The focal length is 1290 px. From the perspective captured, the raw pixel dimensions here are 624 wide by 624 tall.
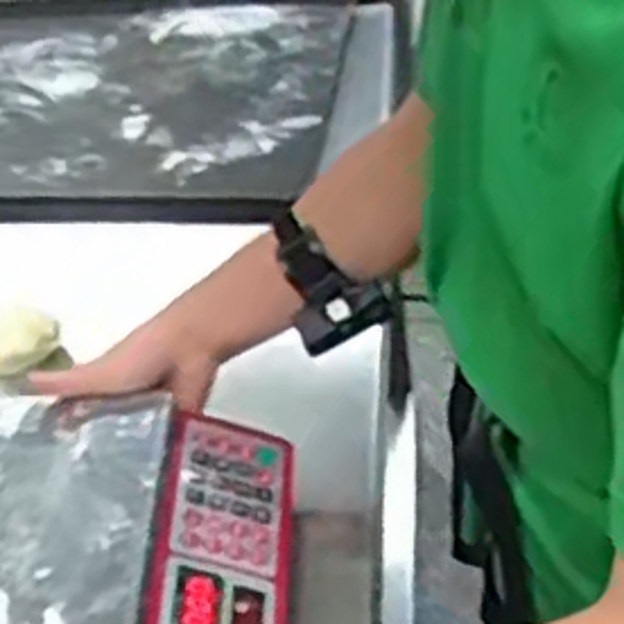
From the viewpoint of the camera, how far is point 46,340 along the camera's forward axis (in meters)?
1.098

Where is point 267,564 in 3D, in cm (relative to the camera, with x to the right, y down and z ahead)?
(-3.1, 17.4, 90.1)

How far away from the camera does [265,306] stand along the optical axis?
3.088 feet

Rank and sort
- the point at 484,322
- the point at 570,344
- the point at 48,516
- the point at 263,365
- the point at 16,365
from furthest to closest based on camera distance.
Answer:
the point at 263,365, the point at 16,365, the point at 48,516, the point at 484,322, the point at 570,344

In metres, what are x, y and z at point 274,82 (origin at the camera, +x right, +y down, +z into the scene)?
(-0.039, -0.241, 1.352)

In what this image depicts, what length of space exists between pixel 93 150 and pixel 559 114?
0.796 metres

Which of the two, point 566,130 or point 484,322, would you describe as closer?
point 566,130

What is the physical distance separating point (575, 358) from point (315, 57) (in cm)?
80.1

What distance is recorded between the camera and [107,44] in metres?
1.433

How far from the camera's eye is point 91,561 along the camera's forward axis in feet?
2.777

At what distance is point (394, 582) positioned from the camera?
5.449 ft

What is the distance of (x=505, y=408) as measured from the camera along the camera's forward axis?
0.778m

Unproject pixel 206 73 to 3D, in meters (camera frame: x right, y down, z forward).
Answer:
(-0.112, -0.255, 1.372)

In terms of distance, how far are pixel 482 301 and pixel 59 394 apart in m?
0.372

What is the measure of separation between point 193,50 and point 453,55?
0.755 m

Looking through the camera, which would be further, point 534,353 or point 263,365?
point 263,365

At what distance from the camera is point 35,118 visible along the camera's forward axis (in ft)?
4.479

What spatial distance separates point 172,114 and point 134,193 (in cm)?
11.0

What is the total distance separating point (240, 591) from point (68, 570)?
4.62 inches

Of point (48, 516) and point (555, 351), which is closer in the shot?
point (555, 351)

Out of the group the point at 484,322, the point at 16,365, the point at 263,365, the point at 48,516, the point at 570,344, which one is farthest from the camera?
the point at 263,365

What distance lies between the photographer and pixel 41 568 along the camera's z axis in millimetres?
845

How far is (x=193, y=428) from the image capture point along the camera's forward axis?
0.945 metres
